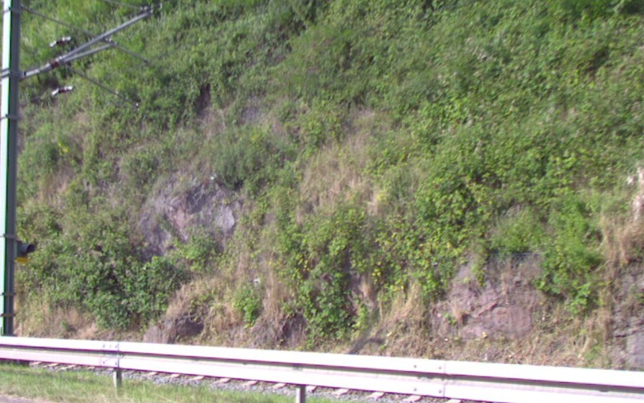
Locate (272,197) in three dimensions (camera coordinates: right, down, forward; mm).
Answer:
(-1350, -97, 19466)

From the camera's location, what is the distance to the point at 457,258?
1599 centimetres

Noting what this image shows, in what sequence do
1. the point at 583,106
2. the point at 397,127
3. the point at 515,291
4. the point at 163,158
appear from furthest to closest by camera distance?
the point at 163,158 → the point at 397,127 → the point at 583,106 → the point at 515,291

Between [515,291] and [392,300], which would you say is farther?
[392,300]

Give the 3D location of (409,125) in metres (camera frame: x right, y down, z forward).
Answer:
(2.05, -1.77, 18.81)

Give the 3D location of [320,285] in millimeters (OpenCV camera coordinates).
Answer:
(-61, 2027, 18026)

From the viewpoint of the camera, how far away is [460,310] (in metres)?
15.7

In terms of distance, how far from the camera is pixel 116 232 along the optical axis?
21.6 metres

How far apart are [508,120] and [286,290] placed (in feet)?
20.9

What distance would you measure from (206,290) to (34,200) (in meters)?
8.60

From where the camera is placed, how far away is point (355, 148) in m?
19.3

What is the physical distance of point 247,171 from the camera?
2107 centimetres

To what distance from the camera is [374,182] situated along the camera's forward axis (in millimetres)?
18316

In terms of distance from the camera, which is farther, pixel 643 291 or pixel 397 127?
pixel 397 127

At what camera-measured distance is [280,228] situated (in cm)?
1903

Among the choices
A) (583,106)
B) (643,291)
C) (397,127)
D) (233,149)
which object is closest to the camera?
(643,291)

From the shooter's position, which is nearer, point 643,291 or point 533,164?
point 643,291

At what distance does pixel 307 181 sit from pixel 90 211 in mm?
7773

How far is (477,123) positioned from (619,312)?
17.2 feet

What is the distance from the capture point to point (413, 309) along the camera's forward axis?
16286 millimetres

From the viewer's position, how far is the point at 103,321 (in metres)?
20.7

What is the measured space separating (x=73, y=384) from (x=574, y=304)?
9753 millimetres

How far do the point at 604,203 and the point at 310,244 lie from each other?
6.35 meters
